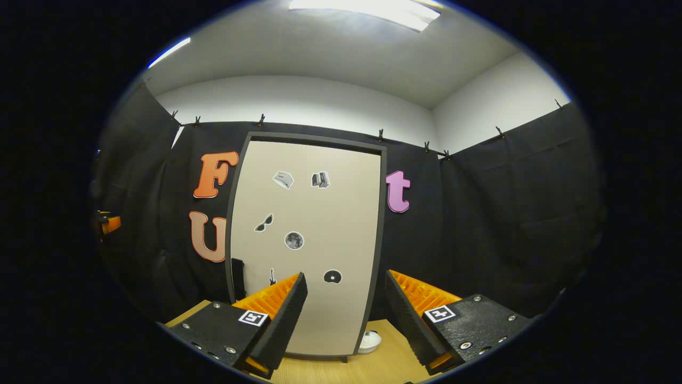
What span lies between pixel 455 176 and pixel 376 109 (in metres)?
1.427

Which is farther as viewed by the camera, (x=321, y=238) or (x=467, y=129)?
(x=467, y=129)

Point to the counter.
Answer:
[383, 362]

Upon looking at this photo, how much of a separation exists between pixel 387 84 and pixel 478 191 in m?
1.965

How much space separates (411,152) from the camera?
1.275m

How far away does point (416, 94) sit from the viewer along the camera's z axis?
1883 millimetres

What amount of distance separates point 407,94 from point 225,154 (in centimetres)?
241.8

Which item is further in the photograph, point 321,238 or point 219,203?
point 219,203

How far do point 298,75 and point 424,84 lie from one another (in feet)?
5.745

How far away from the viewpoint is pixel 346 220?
0.473 m

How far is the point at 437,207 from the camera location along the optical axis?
121.1 cm

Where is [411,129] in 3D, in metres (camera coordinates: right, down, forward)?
(0.930, -1.016, 2.000)

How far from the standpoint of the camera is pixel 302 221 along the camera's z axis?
446 millimetres

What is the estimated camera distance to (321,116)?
168.9 cm

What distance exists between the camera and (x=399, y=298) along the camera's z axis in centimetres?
10.6

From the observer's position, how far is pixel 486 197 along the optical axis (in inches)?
31.39

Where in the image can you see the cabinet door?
(309,234)

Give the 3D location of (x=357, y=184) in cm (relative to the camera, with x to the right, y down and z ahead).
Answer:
(4.4, -3.9, 50.0)

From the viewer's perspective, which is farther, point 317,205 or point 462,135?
point 462,135
